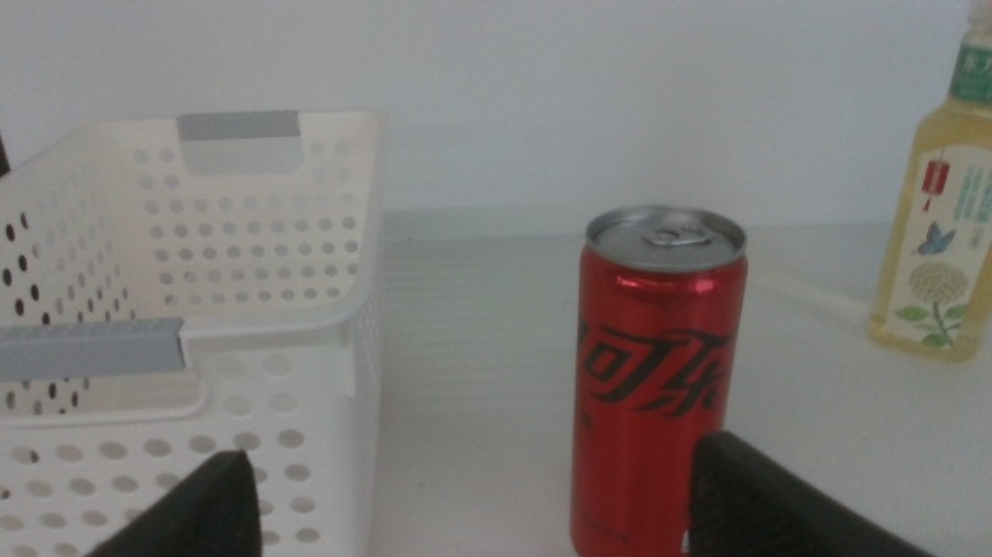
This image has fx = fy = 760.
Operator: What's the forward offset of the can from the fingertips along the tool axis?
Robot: ~13 cm
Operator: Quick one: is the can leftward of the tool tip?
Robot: no
